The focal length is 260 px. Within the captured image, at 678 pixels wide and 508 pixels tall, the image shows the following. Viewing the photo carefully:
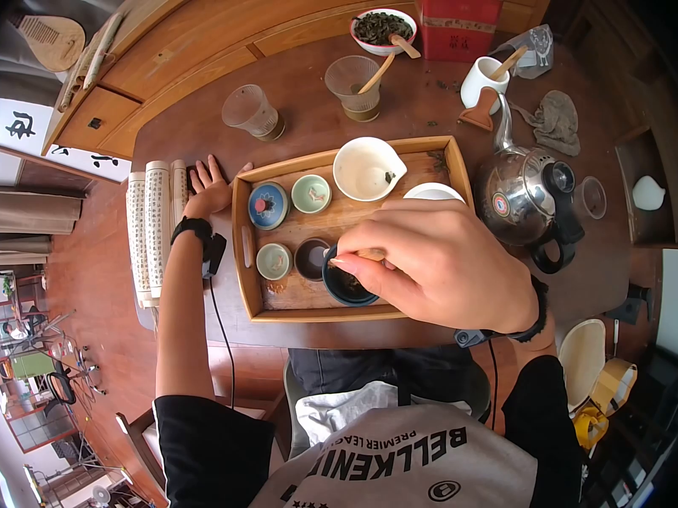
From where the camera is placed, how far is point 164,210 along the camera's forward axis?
414 mm

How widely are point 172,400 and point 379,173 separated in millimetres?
398

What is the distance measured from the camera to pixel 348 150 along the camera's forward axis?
0.308 meters

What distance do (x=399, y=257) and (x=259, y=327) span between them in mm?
381

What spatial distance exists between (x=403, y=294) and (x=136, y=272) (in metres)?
0.511

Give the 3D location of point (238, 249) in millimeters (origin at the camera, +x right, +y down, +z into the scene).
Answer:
(-160, -8, 398)

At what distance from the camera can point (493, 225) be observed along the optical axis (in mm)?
319

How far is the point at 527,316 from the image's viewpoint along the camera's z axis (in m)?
0.150

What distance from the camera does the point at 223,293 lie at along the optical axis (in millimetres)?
471

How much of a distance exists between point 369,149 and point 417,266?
23.0 cm

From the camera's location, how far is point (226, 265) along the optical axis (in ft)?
1.514

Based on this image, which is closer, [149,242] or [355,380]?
[149,242]

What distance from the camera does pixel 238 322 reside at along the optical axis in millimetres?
458

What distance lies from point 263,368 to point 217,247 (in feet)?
3.126

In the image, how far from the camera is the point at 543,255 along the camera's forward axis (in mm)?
296

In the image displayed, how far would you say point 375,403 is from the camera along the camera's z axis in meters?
0.418

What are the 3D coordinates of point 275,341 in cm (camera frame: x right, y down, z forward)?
(-11.4, 15.7, 44.1)

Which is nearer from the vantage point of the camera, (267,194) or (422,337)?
(267,194)

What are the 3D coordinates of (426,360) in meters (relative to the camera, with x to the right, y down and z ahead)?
(0.168, 0.199, 0.443)

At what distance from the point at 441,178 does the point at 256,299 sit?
35.3 centimetres
